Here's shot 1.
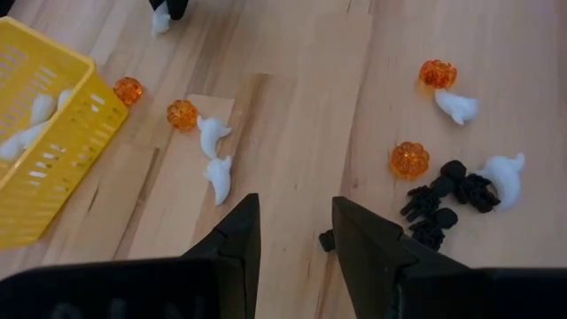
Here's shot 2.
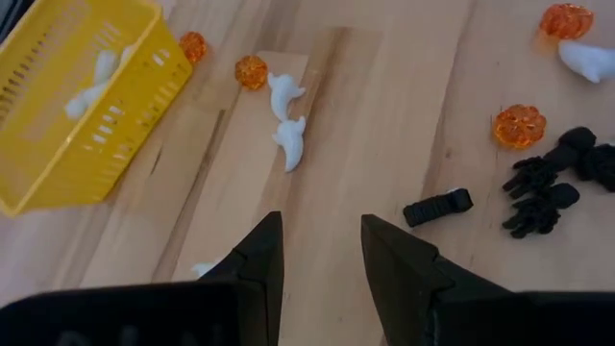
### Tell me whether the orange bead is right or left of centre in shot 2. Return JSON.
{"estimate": "right"}

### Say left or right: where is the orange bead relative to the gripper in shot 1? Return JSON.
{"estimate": "right"}

